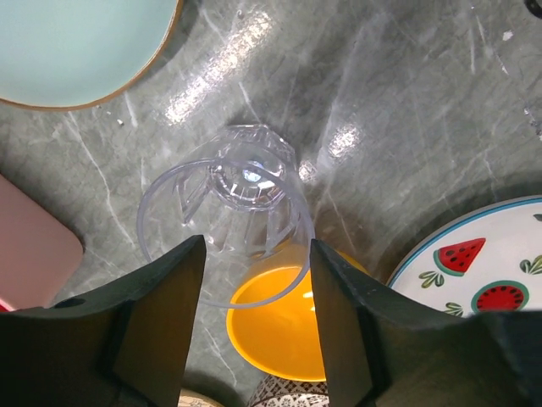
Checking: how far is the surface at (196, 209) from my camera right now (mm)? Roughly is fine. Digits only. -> 250
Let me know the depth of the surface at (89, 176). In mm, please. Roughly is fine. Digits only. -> 246
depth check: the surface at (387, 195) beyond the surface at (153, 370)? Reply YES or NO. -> YES.
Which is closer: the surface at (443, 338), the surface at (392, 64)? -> surface at (443, 338)
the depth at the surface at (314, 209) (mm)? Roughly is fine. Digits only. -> 244
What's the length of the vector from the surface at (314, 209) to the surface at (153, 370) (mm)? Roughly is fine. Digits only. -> 174
